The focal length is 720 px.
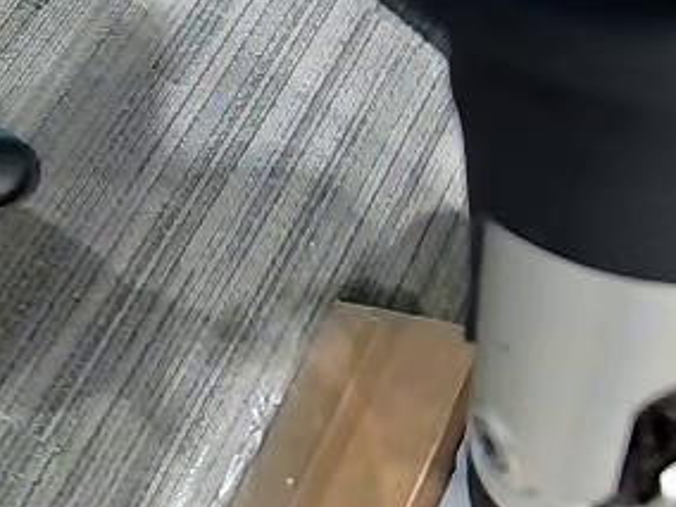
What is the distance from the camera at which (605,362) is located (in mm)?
86

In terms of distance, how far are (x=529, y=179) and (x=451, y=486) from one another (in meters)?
0.405

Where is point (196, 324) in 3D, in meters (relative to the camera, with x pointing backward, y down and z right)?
(-0.569, 0.055, -0.113)

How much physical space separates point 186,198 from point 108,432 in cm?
18.5

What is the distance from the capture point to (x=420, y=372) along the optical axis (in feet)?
1.764

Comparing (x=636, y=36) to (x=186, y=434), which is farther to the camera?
(x=186, y=434)

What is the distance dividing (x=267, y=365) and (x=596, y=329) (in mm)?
525

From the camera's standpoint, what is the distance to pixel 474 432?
11.1 cm

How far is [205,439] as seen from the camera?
0.574 m

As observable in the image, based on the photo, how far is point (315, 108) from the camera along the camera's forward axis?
61.2 cm

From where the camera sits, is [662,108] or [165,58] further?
[165,58]

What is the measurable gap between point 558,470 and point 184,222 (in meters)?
0.489

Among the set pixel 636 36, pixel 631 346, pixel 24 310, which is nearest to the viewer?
pixel 636 36

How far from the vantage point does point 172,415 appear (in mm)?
563

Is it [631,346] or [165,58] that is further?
[165,58]

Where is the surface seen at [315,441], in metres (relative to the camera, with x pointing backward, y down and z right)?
(-0.593, 0.144, -0.021)

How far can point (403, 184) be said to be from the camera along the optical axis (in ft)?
2.138

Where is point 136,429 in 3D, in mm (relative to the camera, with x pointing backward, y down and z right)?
(-553, 131, -154)

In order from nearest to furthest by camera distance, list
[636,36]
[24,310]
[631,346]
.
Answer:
1. [636,36]
2. [631,346]
3. [24,310]

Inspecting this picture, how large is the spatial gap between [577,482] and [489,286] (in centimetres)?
3.1

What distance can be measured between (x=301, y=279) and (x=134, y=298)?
138 millimetres

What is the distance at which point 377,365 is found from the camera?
579mm

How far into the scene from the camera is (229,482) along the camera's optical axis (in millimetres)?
583
